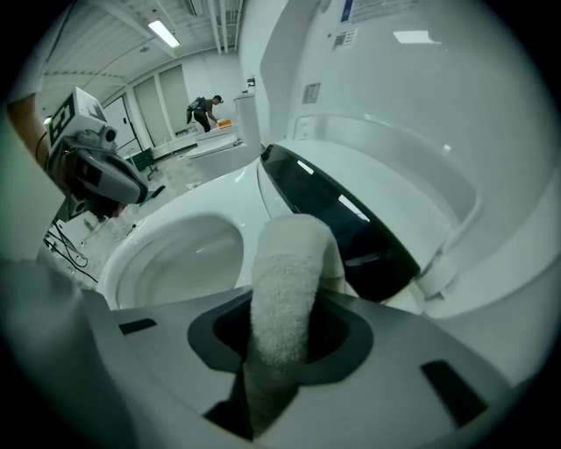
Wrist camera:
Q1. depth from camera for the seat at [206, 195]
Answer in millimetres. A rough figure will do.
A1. 275 millimetres

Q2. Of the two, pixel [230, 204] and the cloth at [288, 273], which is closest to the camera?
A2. the cloth at [288, 273]

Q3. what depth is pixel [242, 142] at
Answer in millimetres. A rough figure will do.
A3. 847 millimetres

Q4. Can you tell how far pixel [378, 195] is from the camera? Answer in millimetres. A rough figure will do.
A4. 96 millimetres

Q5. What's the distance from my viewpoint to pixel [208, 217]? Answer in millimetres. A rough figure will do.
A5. 263 millimetres

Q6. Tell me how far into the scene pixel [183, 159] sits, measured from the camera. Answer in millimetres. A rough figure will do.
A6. 2354 millimetres

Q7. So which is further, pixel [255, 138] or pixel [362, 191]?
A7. pixel [255, 138]

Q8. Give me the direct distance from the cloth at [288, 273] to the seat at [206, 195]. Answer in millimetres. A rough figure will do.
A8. 283 millimetres

